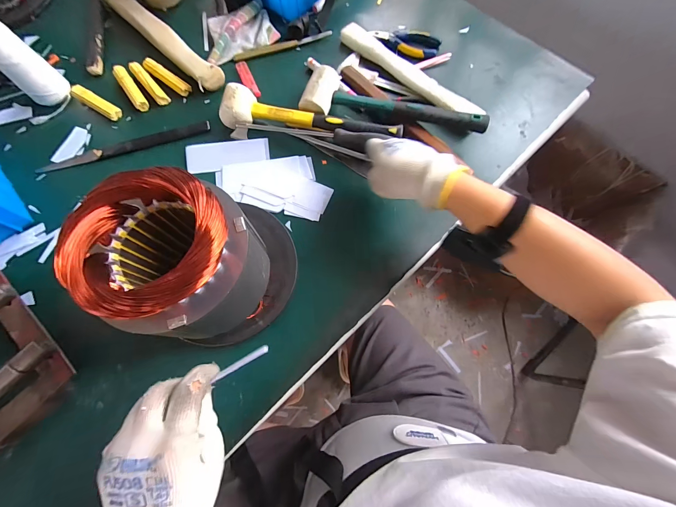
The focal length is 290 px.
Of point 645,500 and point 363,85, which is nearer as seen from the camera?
point 645,500

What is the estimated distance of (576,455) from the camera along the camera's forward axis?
0.735ft

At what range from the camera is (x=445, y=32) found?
0.57m

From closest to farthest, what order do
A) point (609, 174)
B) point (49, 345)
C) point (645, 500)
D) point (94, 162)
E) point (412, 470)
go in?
point (645, 500) → point (412, 470) → point (49, 345) → point (94, 162) → point (609, 174)

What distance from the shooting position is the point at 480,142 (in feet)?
1.60

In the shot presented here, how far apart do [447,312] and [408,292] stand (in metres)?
0.17

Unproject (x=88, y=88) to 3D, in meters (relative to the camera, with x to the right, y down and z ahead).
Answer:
(-0.444, -0.294, 0.510)

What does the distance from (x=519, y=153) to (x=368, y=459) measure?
50.2 cm

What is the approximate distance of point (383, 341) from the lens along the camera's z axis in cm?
56.4

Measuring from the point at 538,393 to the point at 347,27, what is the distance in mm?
1234

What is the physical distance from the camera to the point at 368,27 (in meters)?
0.55

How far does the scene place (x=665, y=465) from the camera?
0.17 meters

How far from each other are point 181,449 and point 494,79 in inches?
26.33

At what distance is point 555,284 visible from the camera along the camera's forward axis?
274 mm

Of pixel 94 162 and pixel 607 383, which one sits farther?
pixel 94 162

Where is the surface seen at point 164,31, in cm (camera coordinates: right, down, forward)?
(-31.0, -39.6, 51.3)

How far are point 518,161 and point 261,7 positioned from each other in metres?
0.55

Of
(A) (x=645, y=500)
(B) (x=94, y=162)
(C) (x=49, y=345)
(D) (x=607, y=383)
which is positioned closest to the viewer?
(A) (x=645, y=500)

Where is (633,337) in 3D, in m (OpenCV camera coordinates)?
(0.233, 0.066, 0.226)

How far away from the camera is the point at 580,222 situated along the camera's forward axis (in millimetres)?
1100

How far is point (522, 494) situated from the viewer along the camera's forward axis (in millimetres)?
197

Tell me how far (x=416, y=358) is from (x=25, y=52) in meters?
0.83

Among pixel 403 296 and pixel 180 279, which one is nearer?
pixel 180 279
